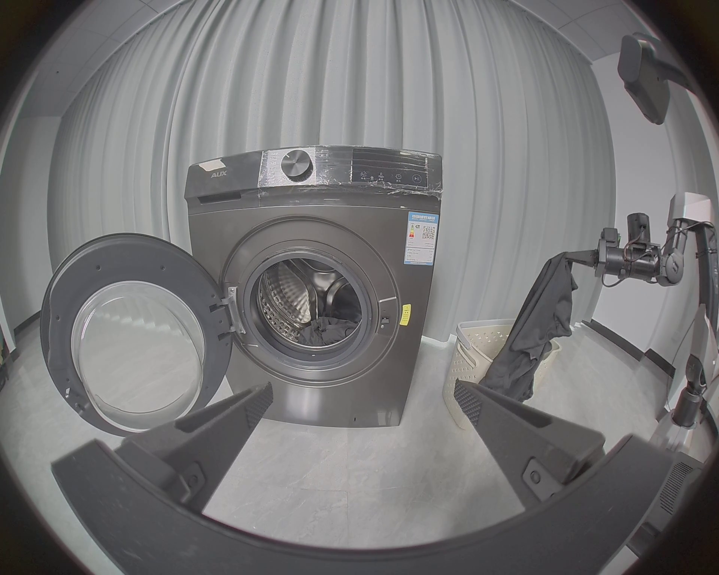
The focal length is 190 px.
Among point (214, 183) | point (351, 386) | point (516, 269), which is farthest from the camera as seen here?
point (516, 269)

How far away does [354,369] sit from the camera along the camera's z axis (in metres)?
0.515

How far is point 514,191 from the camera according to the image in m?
0.857

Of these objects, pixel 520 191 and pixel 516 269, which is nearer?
pixel 520 191

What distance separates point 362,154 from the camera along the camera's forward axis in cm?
34.3

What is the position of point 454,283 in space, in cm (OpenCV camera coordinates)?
(53.2, -1.7, 102.5)

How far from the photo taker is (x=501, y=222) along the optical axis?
94.3 cm

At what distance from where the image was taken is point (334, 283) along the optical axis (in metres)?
0.727

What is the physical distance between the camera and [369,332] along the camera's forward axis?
1.568ft

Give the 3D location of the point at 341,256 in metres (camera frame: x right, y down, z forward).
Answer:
(-0.039, -0.065, 0.420)

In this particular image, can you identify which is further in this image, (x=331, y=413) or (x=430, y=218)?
(x=331, y=413)

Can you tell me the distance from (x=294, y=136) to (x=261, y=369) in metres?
0.969

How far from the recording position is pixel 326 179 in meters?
0.348

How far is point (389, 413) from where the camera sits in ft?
1.914

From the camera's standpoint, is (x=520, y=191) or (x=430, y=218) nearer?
(x=430, y=218)

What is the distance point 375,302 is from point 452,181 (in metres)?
0.848

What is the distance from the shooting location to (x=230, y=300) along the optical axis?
43.6cm

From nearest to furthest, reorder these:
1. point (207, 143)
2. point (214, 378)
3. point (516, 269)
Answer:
point (214, 378) < point (207, 143) < point (516, 269)

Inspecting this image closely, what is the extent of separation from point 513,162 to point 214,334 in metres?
1.522

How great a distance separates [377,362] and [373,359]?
1.4cm

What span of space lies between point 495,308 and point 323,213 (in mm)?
1229

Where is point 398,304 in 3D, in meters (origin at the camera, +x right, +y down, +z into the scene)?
(0.092, 0.044, 0.452)

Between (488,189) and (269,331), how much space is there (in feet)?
3.979
